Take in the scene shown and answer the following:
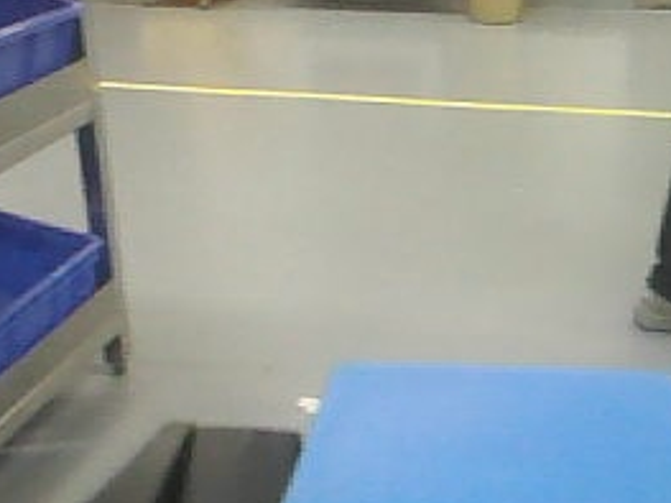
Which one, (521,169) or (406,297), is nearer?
(406,297)

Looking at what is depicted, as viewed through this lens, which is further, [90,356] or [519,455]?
[90,356]

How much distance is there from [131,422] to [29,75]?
571mm

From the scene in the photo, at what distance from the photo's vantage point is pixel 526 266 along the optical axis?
2.59 m

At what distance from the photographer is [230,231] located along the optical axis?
2838mm

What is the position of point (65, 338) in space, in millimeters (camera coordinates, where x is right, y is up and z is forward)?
(-425, -137, 2048)

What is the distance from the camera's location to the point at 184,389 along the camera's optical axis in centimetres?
217.2

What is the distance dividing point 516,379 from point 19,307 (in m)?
1.86

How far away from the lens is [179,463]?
0.340 feet

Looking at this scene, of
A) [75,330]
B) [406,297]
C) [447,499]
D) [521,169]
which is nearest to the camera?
[447,499]

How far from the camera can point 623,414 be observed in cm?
10.1

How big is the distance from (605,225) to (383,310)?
653mm

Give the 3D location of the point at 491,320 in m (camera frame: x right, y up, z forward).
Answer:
(0.294, -0.130, 2.361)

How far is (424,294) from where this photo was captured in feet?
8.12

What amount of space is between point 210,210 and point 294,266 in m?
0.40

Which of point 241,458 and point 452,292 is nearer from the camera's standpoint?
point 241,458

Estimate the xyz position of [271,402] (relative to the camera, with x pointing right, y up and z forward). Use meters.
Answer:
(-0.105, -0.250, 2.109)

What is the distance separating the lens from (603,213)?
2850 mm

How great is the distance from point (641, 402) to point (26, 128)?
1928 mm

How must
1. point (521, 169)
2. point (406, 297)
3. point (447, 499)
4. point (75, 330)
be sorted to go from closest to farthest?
1. point (447, 499)
2. point (75, 330)
3. point (406, 297)
4. point (521, 169)

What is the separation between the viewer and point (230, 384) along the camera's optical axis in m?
2.17

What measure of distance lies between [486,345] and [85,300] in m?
0.70

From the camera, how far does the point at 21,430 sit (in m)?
2.07
